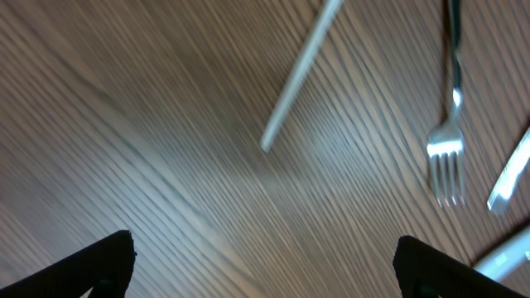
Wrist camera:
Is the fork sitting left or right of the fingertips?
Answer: Right
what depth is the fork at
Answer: Around 19.3 centimeters
